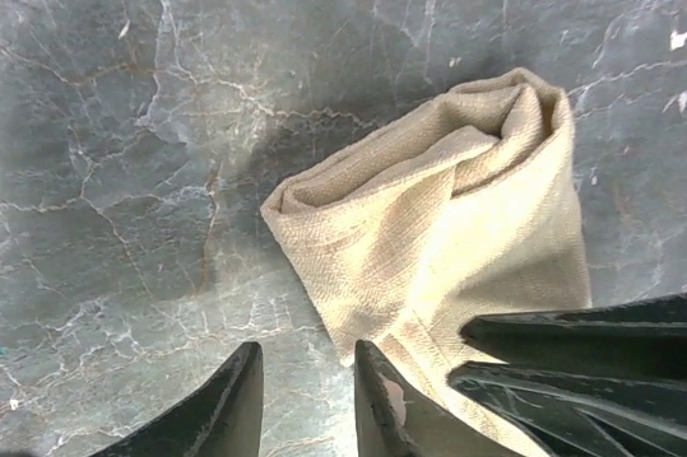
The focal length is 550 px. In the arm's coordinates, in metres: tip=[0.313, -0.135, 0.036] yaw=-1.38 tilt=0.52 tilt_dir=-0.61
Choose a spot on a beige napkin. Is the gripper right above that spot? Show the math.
Beige napkin: at (426, 227)
Going straight down, the gripper lands at: (272, 300)
Error right in the picture ~ 0.035 m
Error up in the picture ~ 0.030 m
Picture right, in the arm's axes = (cos(yaw), sin(yaw)) = (cos(-1.38), sin(-1.38)) = (0.190, -0.982)
Picture up, in the arm's axes = (-sin(yaw), cos(yaw)) = (0.982, 0.190)
Move = error right * picture right + error up * picture up = 0.035 * (0.190, -0.982) + 0.030 * (0.982, 0.190) = (0.036, -0.029) m
Target = tip + move = (0.313, -0.135) + (0.036, -0.029) = (0.349, -0.164) m
Length of the move = sqrt(0.036**2 + (-0.029)**2) = 0.046 m
Lined up (within 0.02 m)? 0.046 >= 0.02, so no
